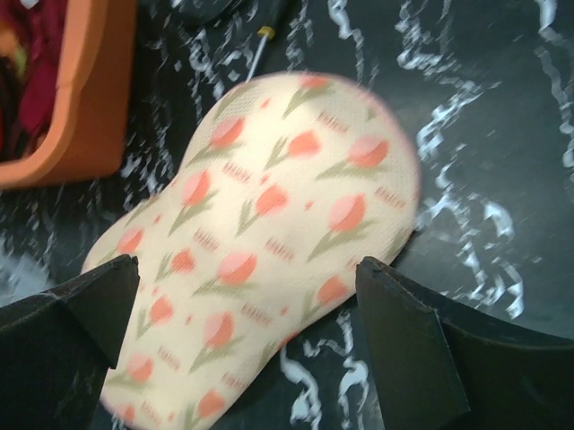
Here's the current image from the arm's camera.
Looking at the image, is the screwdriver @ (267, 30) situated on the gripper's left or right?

Right

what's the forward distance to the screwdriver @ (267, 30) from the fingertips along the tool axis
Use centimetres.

27.7 cm

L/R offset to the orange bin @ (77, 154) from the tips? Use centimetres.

15.0 cm left

